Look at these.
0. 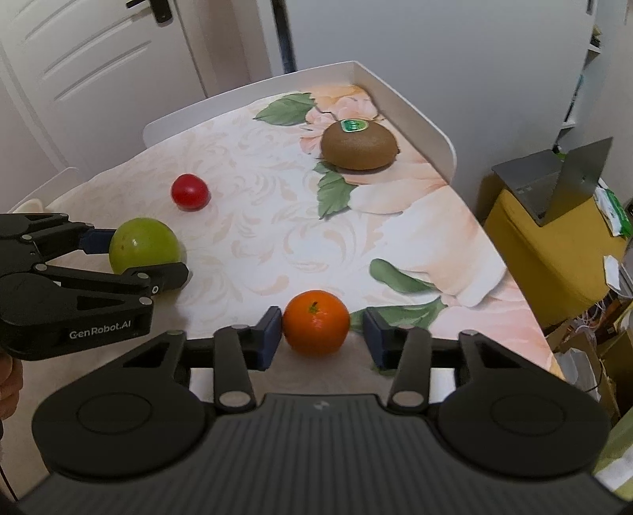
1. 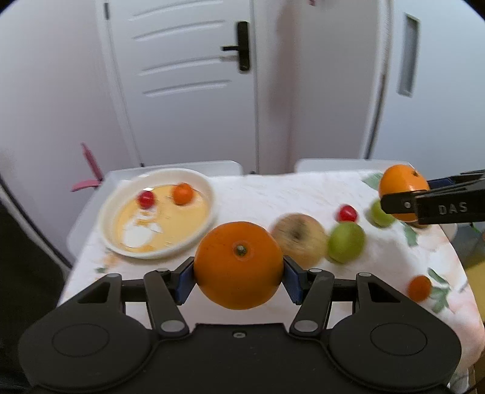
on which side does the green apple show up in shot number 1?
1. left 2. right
2
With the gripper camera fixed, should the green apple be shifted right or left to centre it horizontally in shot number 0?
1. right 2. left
1
